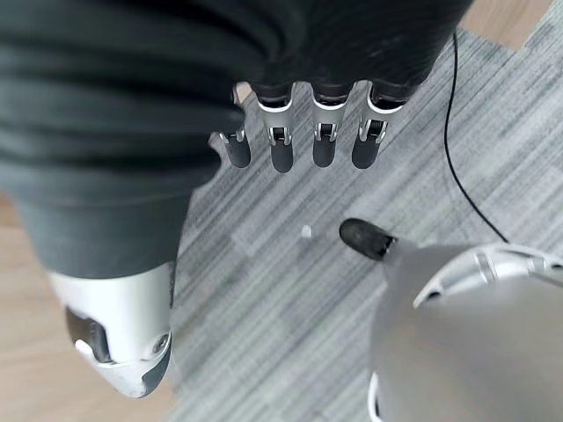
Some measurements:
Q1. How far from the camera would you say the point at (138, 322) is? No need to be exact.
A1. The distance between the lens and the point at (138, 322) is 7cm.

Q2. What's the camera's distance to the point at (317, 307)? No need to be exact.
A2. The point at (317, 307) appears at a camera distance of 57cm.

Q3. Out of the point at (281, 206) and the point at (145, 360), which is closer in?
A3. Between the point at (281, 206) and the point at (145, 360), the one that comes first in depth is the point at (145, 360).

Q4. What's the distance from my viewpoint to the point at (201, 355)? No need to be exact.
A4. The photo places the point at (201, 355) at a depth of 63cm.

Q5. depth from camera for the point at (552, 331)
No need to be exact.
A5. The depth of the point at (552, 331) is 14cm.

